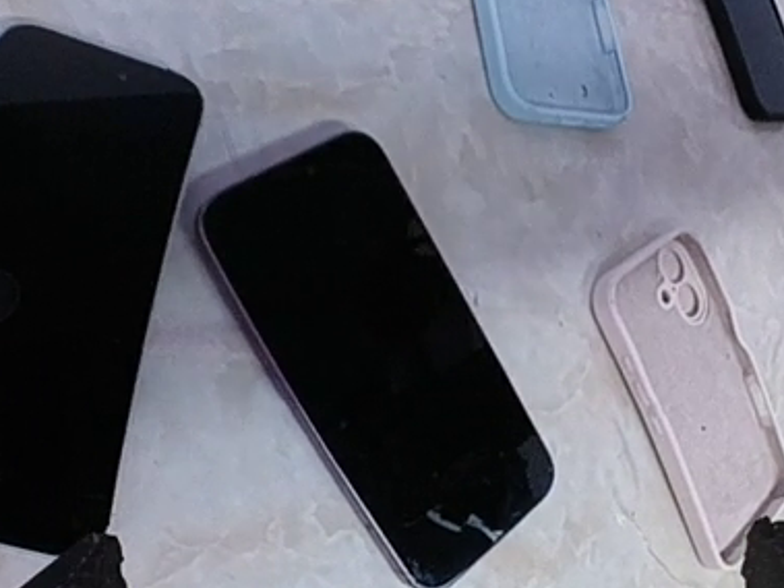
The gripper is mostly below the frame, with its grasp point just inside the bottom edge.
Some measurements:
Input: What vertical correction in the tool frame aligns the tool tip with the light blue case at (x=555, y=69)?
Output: 0.7 centimetres up.
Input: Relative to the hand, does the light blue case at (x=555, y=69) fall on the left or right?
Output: Right.
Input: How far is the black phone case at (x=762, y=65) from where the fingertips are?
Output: 40.3 centimetres.
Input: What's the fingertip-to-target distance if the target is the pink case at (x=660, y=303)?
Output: 24.2 centimetres.
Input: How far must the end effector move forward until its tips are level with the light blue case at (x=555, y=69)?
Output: 25.0 centimetres.
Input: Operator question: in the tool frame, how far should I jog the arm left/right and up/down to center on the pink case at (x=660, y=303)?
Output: 10.4 centimetres right; 8.5 centimetres down.
